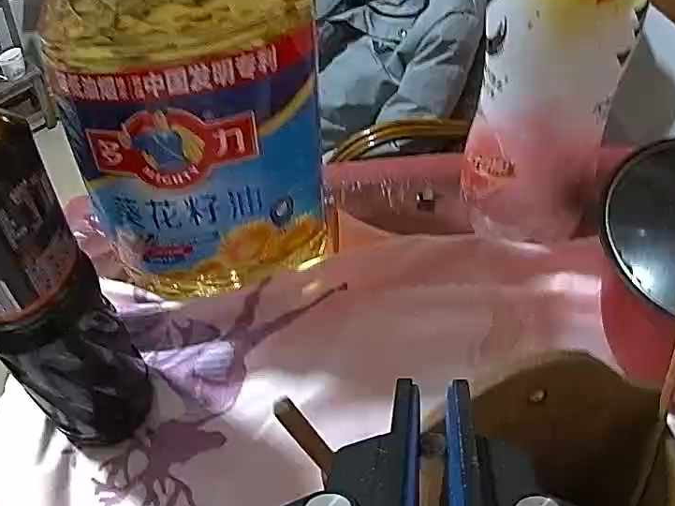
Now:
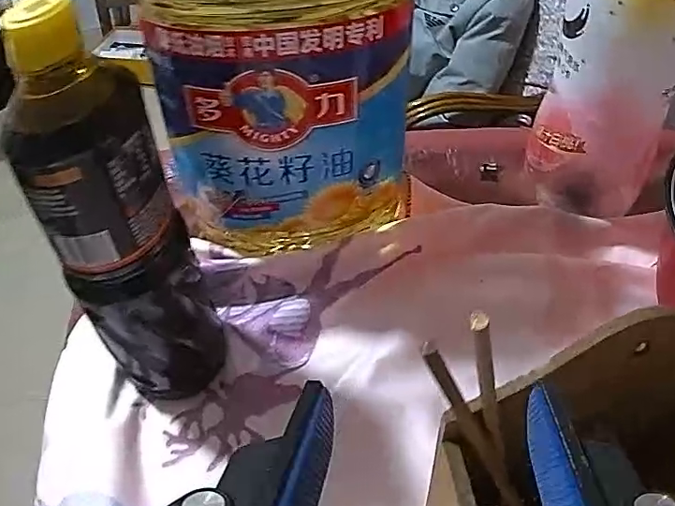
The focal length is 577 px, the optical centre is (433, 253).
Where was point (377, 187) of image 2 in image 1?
[293, 224]
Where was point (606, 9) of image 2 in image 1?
[523, 22]
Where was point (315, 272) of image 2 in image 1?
[238, 314]
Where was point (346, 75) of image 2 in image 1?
[242, 110]
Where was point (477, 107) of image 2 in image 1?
[426, 134]
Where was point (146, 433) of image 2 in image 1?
[76, 480]
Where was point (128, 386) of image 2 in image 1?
[58, 434]
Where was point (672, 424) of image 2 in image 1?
[599, 470]
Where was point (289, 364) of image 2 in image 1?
[214, 409]
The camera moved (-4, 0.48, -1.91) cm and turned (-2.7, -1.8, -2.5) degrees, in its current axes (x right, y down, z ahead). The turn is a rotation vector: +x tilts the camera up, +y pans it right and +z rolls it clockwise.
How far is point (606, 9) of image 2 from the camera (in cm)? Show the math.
In image 1: (523, 22)
Lens distortion: too large to triangulate
Estimated depth ≈ 33.5 cm
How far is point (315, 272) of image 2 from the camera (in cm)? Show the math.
In image 1: (238, 314)
Lens distortion: too large to triangulate
Estimated depth ≈ 40.7 cm
